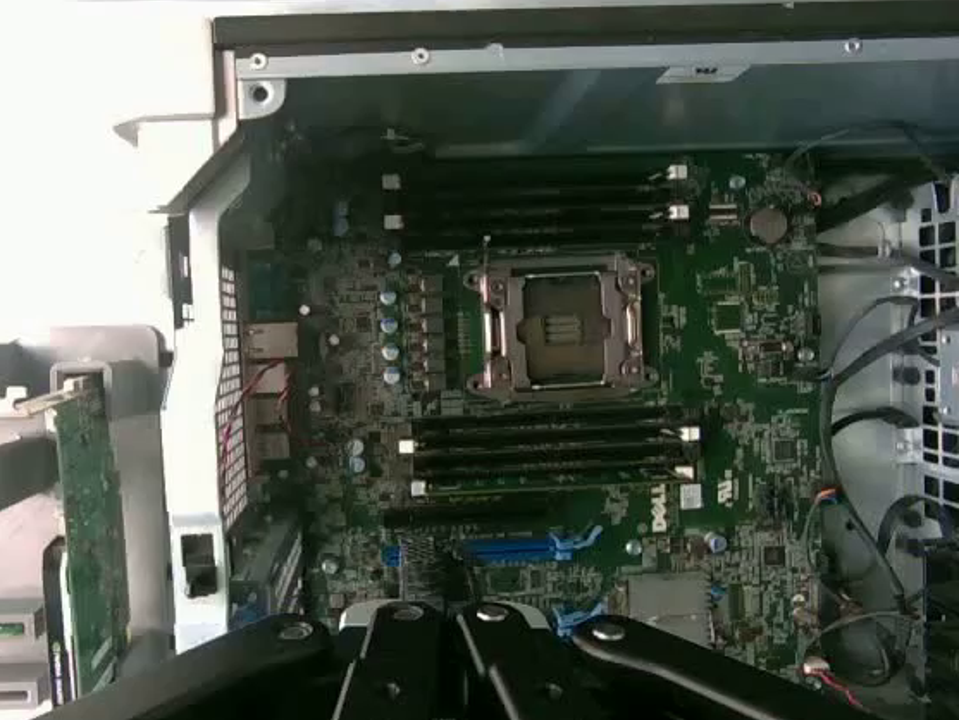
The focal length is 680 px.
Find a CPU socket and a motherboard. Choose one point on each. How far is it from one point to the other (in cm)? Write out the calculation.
CPU socket: pixel (563, 316), depth ≈ 35.8 cm
Motherboard: pixel (532, 388), depth ≈ 35.7 cm
Difference across the image ≈ 4.2 cm
Depth difference = 35.8 - 35.7 = 0.1 cm
Total distance = sqrt(difference across the image^2 + depth difference^2) = sqrt(4.2^2 + 0.1^2) = 4.2 cm
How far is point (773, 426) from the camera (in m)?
0.367
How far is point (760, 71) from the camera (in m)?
0.246
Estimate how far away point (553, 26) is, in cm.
20.7
